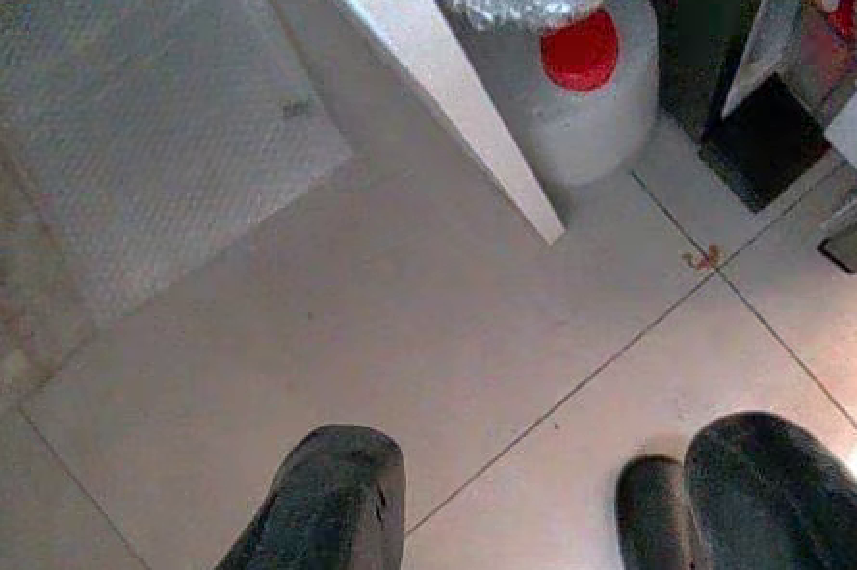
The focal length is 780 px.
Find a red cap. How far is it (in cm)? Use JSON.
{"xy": [580, 56], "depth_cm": 43.0}
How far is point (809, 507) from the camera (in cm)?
7.5
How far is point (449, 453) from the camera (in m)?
0.657
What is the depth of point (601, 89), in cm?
45.6
